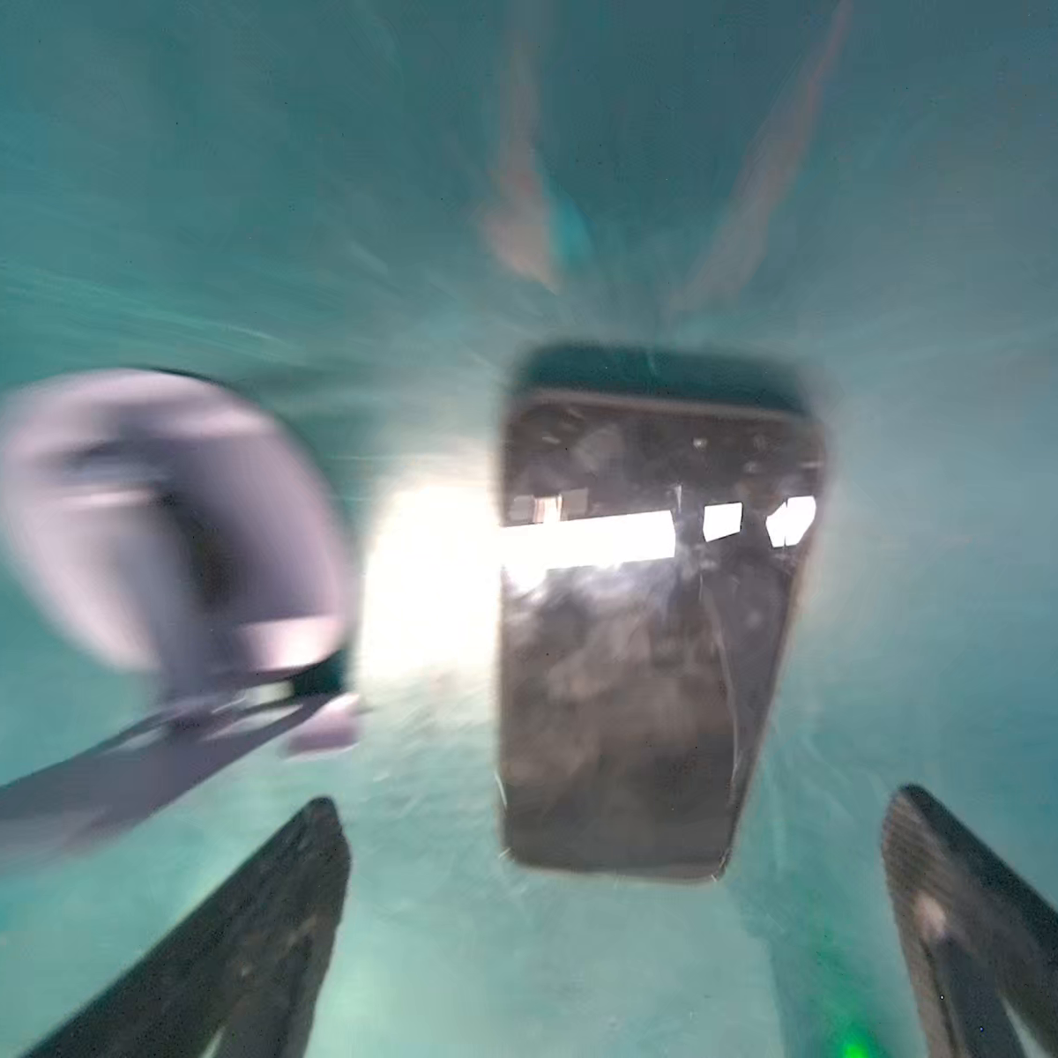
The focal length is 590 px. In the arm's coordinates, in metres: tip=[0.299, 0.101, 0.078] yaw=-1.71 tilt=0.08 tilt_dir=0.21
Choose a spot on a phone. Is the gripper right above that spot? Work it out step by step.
Phone: at (649, 641)
Spot straight below the gripper: (604, 634)
Gap right in the image: about 0.011 m
Gap up in the image: about -0.001 m
Image right, in the arm's axes = (cos(yaw), sin(yaw)) = (cos(-1.71), sin(-1.71)) = (-0.139, -0.990)
Image up, in the arm's axes = (-sin(yaw), cos(yaw)) = (0.990, -0.139)
Move = gap right * image right + gap up * image up = 0.011 * (-0.139, -0.990) + (-0.001) * (0.990, -0.139) = (-0.003, -0.011) m
Goal = tip + move = (0.299, 0.101) + (-0.003, -0.011) = (0.296, 0.090) m
Distance to move = sqrt((-0.003)^2 + (-0.011)^2) = 0.011 m
Lined up (within 0.02 m)? 0.011 < 0.02, so yes
